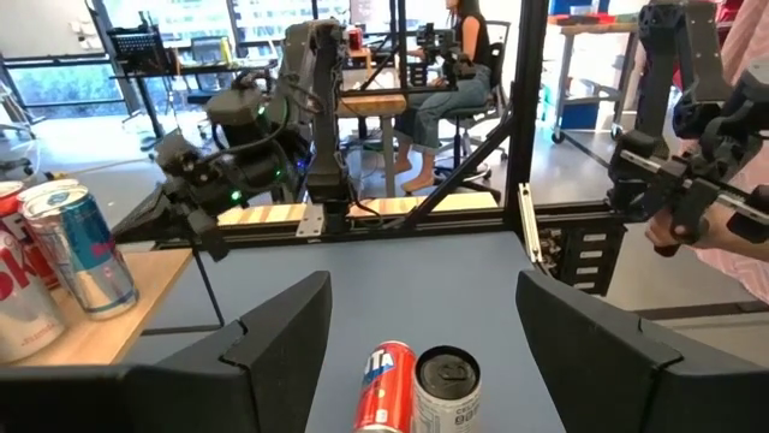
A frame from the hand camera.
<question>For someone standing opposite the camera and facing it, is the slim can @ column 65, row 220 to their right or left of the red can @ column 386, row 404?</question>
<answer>right</answer>
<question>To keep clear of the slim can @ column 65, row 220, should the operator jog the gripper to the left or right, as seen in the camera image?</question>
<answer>right</answer>
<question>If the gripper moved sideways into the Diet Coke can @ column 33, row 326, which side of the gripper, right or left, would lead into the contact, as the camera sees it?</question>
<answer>left</answer>
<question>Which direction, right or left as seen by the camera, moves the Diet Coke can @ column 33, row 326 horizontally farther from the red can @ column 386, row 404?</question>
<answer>left</answer>
